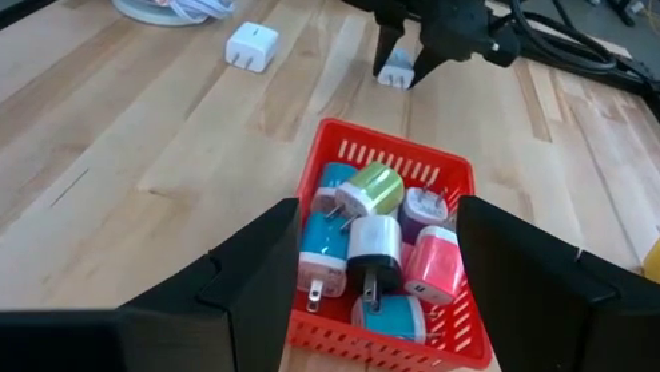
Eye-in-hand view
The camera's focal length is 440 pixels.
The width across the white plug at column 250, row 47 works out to 0.044 meters.
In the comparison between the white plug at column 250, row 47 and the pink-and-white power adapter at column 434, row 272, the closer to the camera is the pink-and-white power adapter.
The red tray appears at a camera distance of 0.314 meters.
